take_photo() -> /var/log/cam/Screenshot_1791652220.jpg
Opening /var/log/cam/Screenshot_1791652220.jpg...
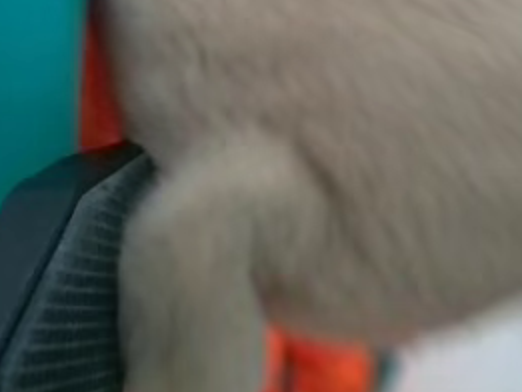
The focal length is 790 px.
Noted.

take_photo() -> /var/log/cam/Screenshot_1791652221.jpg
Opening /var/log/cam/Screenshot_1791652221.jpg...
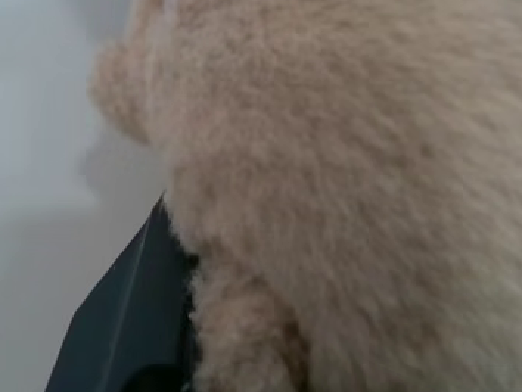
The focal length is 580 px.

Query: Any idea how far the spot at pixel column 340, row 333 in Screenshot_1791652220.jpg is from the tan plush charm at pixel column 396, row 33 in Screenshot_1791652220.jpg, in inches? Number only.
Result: 1.3
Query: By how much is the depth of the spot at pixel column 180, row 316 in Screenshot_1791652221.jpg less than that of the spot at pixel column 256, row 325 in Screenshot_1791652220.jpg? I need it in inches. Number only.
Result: 0.8
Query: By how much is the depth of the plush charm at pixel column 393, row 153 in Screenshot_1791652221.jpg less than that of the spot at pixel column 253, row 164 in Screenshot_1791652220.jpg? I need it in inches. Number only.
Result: 1.1
